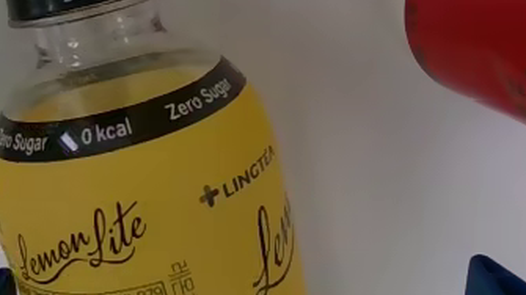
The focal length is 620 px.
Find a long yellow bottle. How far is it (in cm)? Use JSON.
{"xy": [146, 220], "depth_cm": 10.9}
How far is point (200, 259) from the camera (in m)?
0.114
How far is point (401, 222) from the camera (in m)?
0.198
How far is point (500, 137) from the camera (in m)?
0.199
